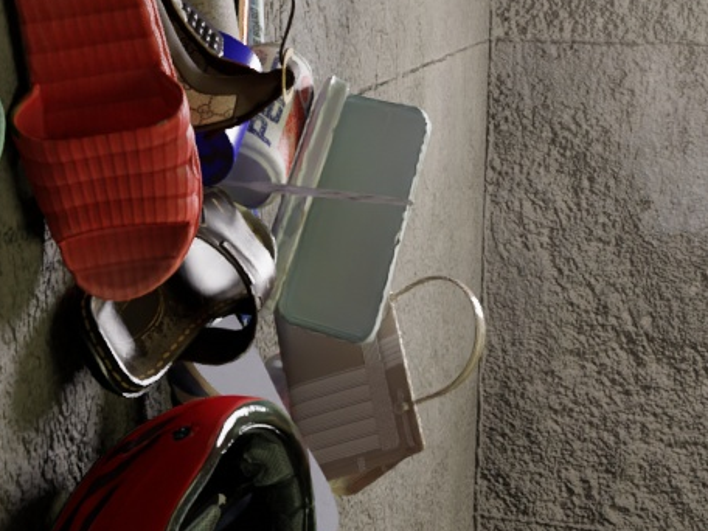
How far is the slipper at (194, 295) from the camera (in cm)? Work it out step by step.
Edge pixels: (96, 379), (269, 233)
Physical size across the view ≈ 15.6 cm
Apparent size = √((269 - 96)² + (379 - 233)²) = 226 px
Focal length ≈ 1420 px
Depth = focal length × physical size / apparent size = 1420 × 15.6 / 226 = 98.0 cm
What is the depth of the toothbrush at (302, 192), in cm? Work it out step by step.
Edge pixels: (216, 186), (408, 199)
Physical size across the view ≈ 14.5 cm
Apparent size = √((408 - 216)² + (199 - 186)²) = 192 px
Depth = focal length × physical size / apparent size = 1420 × 14.5 / 192 = 107.2 cm
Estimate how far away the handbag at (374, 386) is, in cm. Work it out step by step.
Edge pixels: (282, 396), (486, 345)
Physical size across the view ≈ 17.4 cm
Apparent size = √((486 - 282)² + (396 - 345)²) = 210 px
Depth = focal length × physical size / apparent size = 1420 × 17.4 / 210 = 117.7 cm
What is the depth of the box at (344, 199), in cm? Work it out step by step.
Edge pixels: (373, 98), (315, 332)
Physical size across the view ≈ 19.8 cm
Apparent size = √((373 - 315)² + (332 - 98)²) = 241 px
Depth = focal length × physical size / apparent size = 1420 × 19.8 / 241 = 116.7 cm
